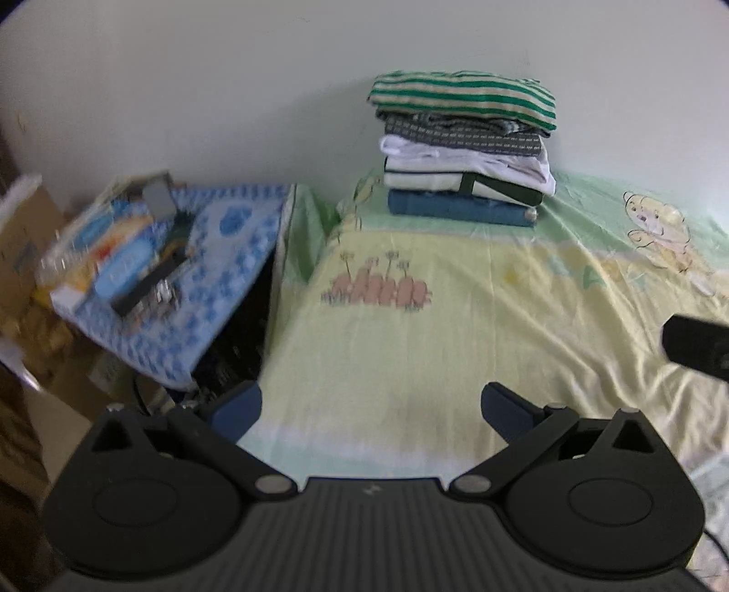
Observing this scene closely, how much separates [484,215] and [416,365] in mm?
259

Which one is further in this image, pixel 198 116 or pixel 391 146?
pixel 198 116

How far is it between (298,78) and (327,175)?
22.3 centimetres

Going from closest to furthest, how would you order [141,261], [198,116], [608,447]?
[608,447]
[141,261]
[198,116]

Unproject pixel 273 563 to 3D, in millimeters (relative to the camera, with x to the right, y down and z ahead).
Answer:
(-17, 41, 41)

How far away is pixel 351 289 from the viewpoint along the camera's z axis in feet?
1.367

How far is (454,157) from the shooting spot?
0.419 meters

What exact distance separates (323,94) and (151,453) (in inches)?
25.70

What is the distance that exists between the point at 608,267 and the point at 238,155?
0.767 meters

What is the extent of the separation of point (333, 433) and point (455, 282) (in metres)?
0.228

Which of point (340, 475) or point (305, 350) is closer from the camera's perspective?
point (340, 475)

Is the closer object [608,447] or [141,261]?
[608,447]

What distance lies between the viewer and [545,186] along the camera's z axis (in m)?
0.409

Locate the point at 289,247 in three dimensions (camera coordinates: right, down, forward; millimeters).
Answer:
(-153, -105, 577)

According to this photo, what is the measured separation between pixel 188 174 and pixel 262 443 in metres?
0.774

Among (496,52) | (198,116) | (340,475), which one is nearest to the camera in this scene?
(340,475)

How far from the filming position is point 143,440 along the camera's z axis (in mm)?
68

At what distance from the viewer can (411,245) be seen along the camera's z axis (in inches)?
18.03

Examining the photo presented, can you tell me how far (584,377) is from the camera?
302 mm

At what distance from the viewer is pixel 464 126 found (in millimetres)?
405

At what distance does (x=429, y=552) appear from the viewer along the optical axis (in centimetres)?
4.6

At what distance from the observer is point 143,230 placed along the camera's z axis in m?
0.619

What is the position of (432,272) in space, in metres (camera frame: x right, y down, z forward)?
(0.070, -0.044, 0.422)
